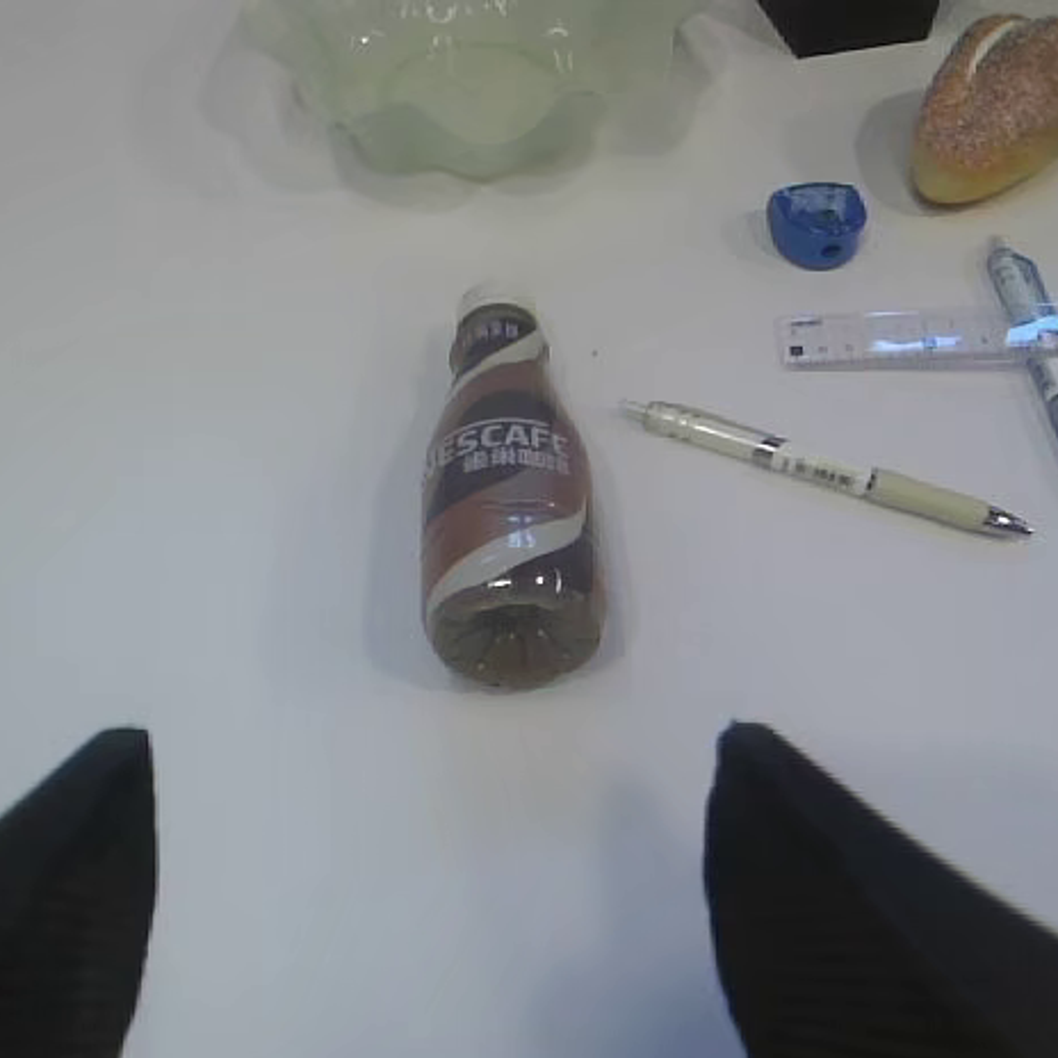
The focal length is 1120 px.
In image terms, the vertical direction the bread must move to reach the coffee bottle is down.
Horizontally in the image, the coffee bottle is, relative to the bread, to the left.
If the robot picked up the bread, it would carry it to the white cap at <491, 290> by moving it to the left in the frame.
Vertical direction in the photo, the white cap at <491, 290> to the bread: up.
